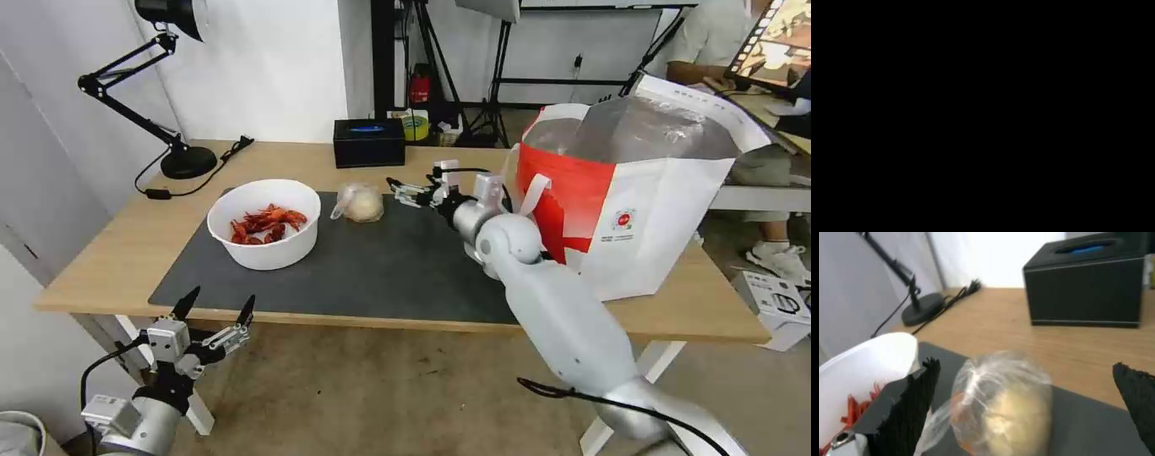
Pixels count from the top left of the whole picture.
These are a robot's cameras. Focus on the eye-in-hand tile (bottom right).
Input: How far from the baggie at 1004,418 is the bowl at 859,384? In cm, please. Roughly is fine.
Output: 31
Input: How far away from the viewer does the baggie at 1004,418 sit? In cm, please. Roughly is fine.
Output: 21
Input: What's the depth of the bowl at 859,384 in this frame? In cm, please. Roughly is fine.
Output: 37
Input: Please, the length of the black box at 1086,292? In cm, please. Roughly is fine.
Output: 19
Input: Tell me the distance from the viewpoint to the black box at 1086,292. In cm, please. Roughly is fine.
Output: 35
